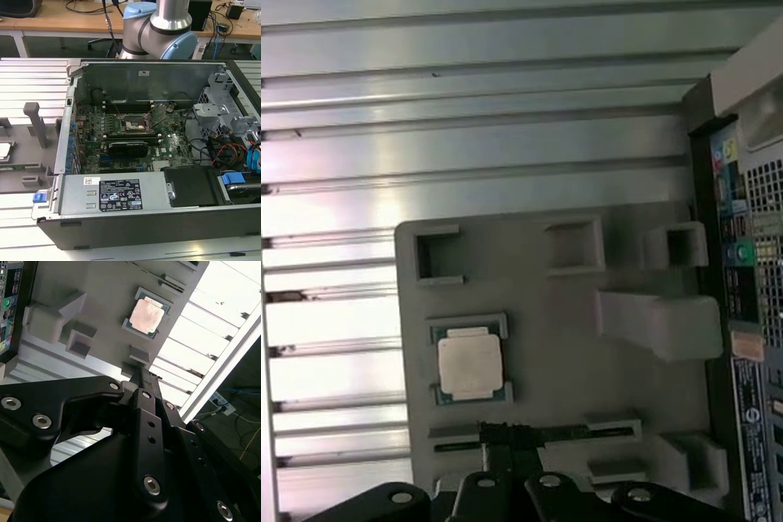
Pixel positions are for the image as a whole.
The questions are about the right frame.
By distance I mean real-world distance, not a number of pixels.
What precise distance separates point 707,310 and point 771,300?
0.106 m

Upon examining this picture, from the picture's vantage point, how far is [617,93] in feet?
1.268

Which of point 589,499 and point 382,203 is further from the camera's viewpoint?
point 382,203

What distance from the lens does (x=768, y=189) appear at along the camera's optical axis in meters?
0.315

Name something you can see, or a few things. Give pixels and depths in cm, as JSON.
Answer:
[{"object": "fixture plate", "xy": [557, 309], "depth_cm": 37.2}, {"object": "cpu", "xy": [469, 364], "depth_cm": 34.9}]

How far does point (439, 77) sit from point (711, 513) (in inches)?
13.37

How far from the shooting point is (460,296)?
364mm

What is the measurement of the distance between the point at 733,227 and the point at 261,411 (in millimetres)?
353

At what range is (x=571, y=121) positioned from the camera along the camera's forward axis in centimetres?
38.3

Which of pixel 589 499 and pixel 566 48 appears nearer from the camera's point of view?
pixel 589 499

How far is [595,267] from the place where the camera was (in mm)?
335

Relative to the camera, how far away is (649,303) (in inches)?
9.99

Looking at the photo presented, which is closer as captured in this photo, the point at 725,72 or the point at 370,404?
the point at 725,72

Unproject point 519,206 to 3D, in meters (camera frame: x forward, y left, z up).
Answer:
(0.376, 0.002, 0.040)

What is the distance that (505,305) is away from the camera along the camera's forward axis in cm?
36.7

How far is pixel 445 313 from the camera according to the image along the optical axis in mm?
362

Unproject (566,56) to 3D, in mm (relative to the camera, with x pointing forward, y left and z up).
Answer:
(383, -33, 153)

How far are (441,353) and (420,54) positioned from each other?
0.716 feet
